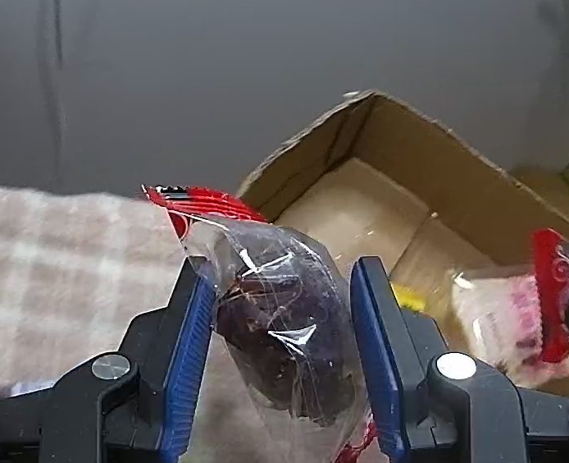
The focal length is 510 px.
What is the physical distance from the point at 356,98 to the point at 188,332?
0.252 metres

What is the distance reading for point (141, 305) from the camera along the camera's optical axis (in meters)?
0.253

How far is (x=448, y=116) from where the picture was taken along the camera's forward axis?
772mm

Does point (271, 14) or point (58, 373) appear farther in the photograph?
point (271, 14)

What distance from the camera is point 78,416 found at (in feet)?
0.222

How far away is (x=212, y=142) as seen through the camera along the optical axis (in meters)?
0.760

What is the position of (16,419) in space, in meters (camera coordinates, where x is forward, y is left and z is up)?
(0.068, 0.041, -0.031)

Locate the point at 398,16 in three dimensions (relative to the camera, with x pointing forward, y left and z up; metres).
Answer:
(0.617, -0.154, 0.283)

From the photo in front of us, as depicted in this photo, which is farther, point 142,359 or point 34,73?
point 34,73

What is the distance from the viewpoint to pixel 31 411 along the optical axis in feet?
0.228

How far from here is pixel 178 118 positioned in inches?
28.22

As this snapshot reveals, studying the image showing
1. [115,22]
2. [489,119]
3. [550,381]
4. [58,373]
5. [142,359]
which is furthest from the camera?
[489,119]

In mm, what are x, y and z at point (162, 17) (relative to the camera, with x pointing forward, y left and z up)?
(586, 157, 267)

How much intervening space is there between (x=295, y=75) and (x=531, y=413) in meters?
0.654

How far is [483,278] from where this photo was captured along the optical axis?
0.894 ft

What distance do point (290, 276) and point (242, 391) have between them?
6.03 inches

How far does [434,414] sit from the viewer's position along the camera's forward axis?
2.97 inches

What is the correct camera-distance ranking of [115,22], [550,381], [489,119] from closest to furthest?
[550,381] < [115,22] < [489,119]

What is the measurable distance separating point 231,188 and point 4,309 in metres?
0.629

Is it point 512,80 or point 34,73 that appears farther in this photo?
point 512,80

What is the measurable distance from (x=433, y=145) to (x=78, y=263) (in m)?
0.239

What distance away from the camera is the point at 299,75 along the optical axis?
67.6 centimetres
